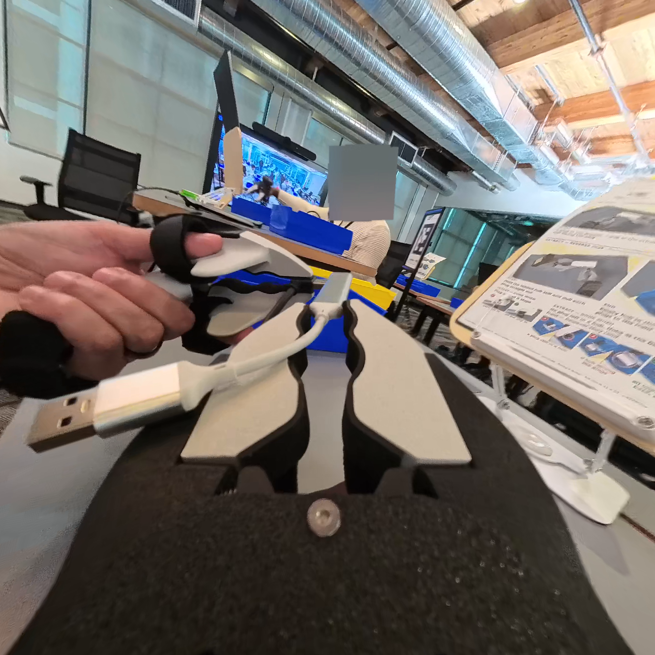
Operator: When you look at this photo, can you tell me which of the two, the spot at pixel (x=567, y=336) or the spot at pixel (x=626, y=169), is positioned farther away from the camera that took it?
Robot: The spot at pixel (x=626, y=169)
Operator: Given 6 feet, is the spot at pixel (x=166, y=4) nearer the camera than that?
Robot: No
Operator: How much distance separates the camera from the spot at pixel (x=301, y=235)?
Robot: 3.4 feet
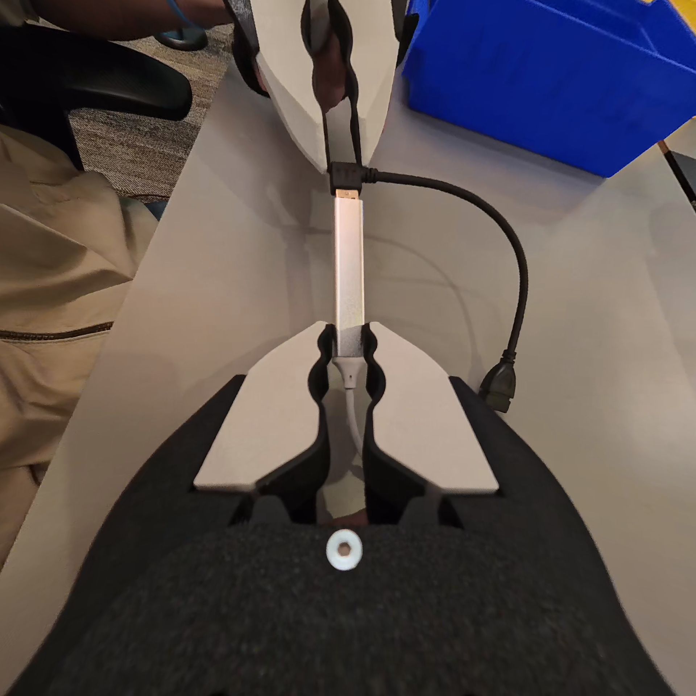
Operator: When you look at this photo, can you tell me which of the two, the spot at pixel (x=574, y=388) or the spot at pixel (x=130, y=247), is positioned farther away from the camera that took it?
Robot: The spot at pixel (x=130, y=247)
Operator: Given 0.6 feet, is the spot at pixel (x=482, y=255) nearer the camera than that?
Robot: No
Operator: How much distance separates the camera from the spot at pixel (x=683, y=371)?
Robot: 0.8 feet
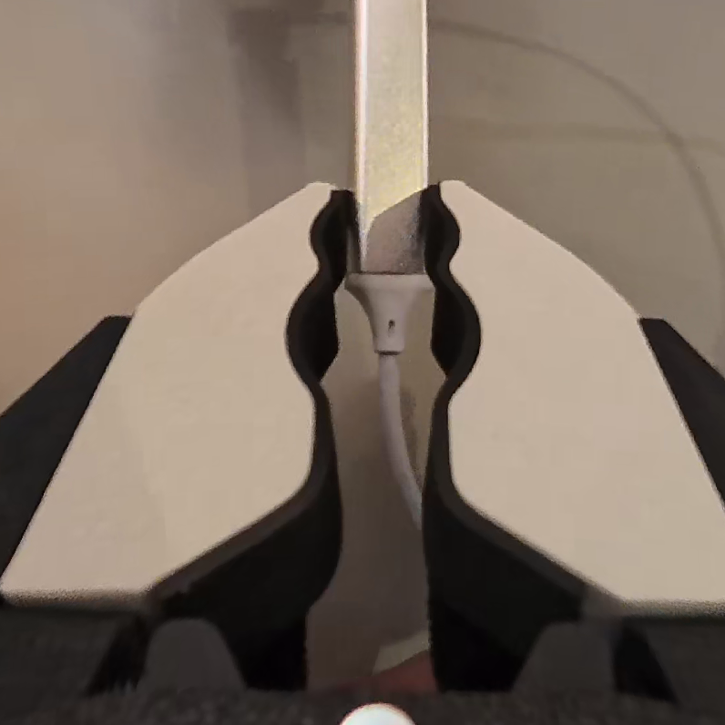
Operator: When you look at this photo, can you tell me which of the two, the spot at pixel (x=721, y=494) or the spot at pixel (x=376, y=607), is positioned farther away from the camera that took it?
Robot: The spot at pixel (x=376, y=607)
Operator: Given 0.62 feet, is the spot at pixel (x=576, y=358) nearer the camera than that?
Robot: Yes
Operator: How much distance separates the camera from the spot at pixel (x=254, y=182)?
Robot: 0.7 feet
